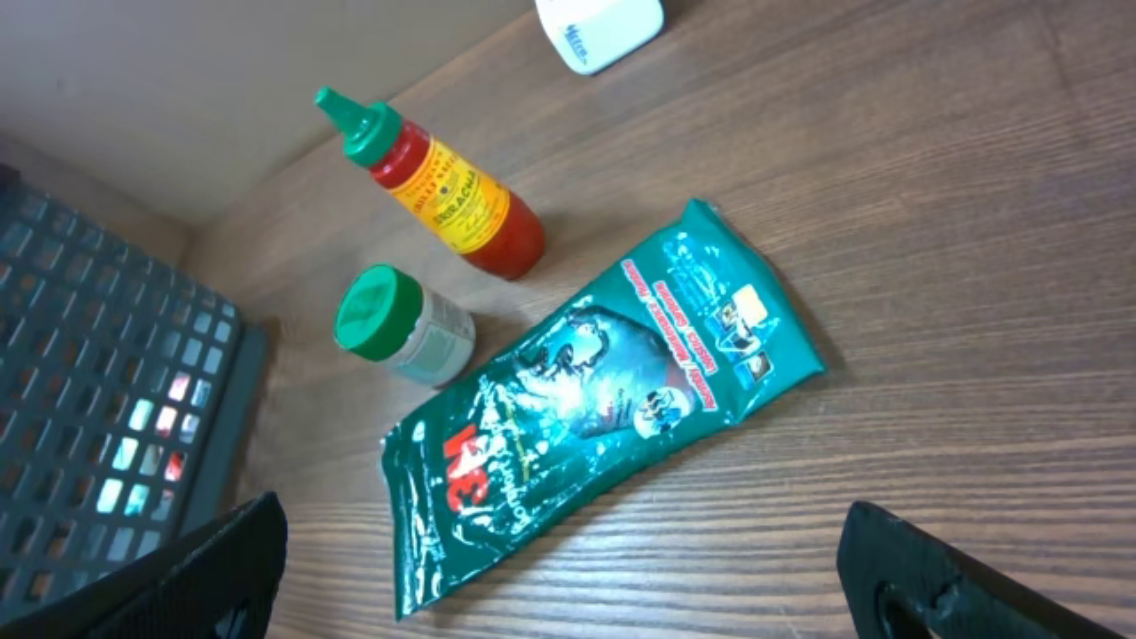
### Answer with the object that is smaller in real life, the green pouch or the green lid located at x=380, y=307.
The green lid

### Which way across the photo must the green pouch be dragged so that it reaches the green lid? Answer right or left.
Left

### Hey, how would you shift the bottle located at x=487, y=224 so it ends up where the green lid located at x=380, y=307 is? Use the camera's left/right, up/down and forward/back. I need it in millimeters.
69 mm left / 57 mm down / 13 mm back

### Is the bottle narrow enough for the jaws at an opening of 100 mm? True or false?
True

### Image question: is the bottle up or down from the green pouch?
Up

